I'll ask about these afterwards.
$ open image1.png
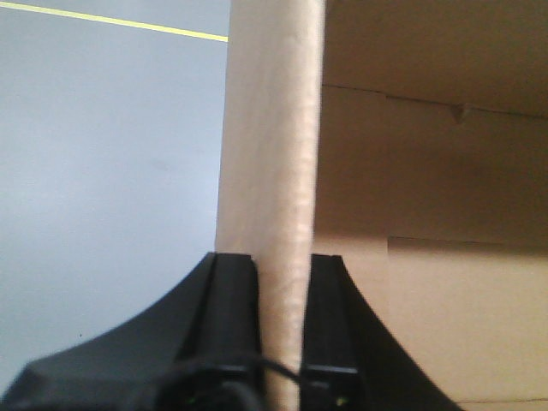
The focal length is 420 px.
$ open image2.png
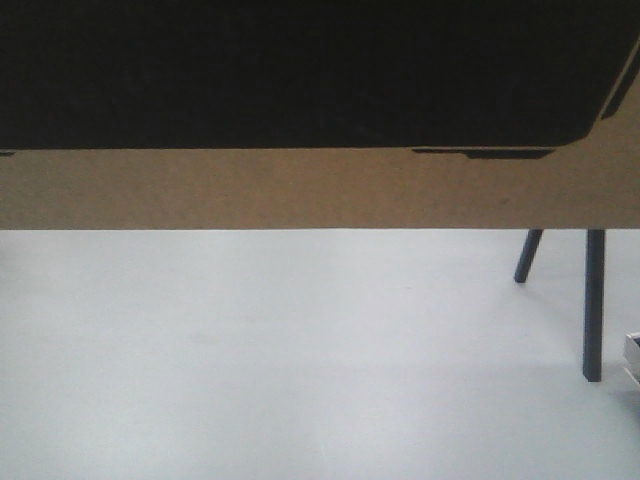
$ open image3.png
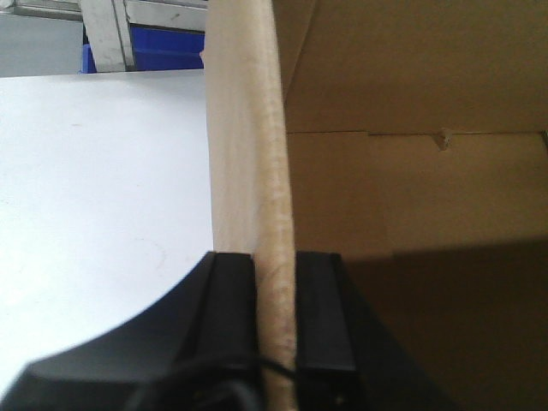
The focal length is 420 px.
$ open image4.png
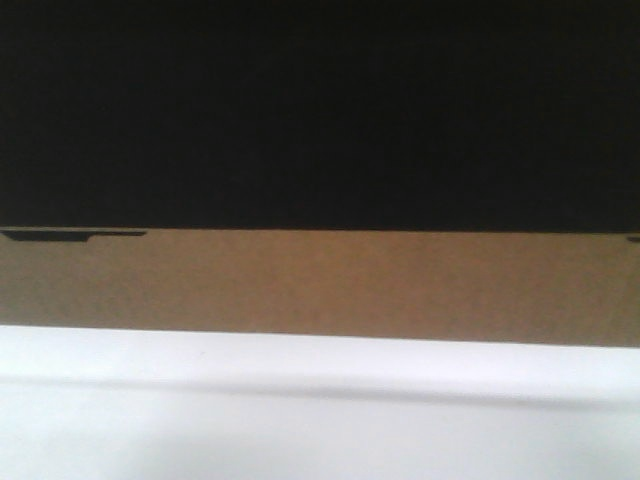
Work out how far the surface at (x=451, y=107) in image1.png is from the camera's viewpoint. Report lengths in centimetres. 38.9 cm
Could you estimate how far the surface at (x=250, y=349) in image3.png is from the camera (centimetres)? 7.7 cm
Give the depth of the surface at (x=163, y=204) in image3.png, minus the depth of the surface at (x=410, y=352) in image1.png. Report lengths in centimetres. 24.3 cm
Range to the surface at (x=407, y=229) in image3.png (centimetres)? 36.1 cm
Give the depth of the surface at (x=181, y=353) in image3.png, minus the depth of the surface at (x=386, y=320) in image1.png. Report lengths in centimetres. -25.8 cm
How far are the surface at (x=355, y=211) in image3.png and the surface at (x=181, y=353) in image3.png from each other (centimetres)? 31.2 cm
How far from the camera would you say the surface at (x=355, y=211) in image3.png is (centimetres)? 36.4 cm
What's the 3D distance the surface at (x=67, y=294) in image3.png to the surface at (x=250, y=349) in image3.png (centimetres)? 47.8 cm
